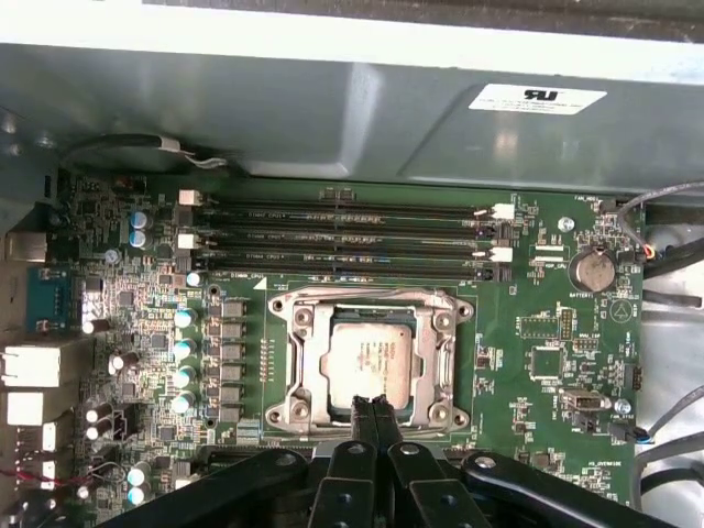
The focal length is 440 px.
3D distance between point (671, 495) and the motherboard @ (539, 331): 13.0cm
cpu position in the image: (373, 354)
camera depth of point (517, 446): 22.9cm
point (594, 34) camera distance: 7.3cm
